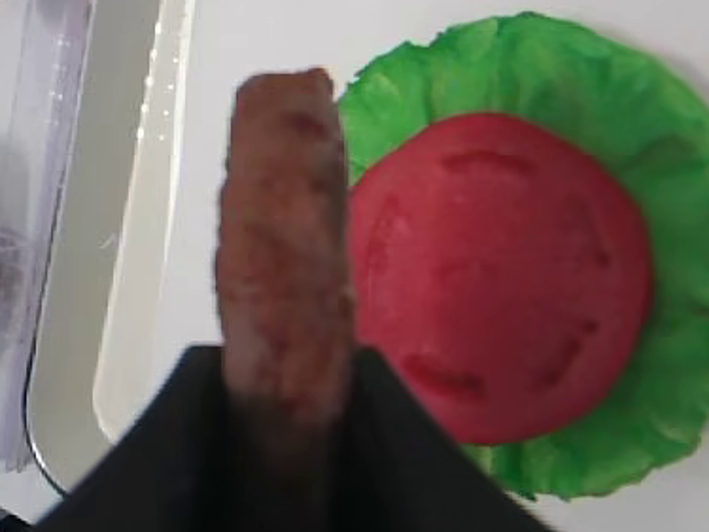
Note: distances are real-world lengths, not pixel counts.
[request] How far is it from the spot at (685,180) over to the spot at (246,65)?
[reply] roughly 14.0 centimeters
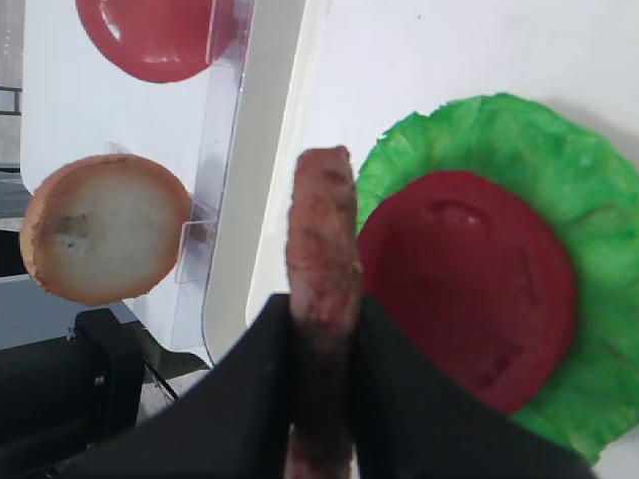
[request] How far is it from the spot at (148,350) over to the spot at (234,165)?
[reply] roughly 28.6 centimeters
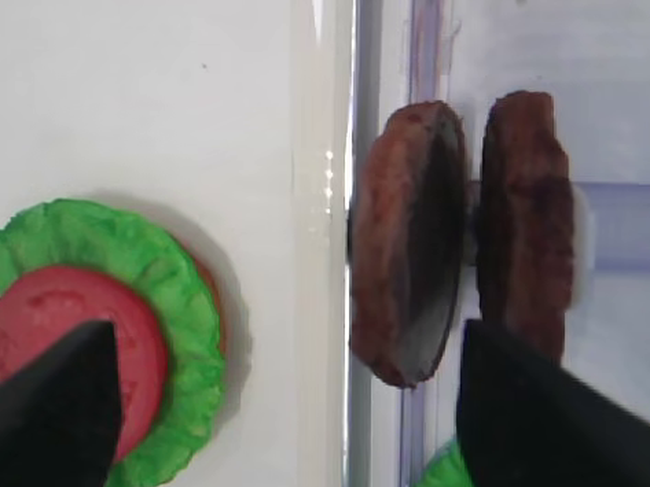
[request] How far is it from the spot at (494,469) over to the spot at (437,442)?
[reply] roughly 18.0 centimeters
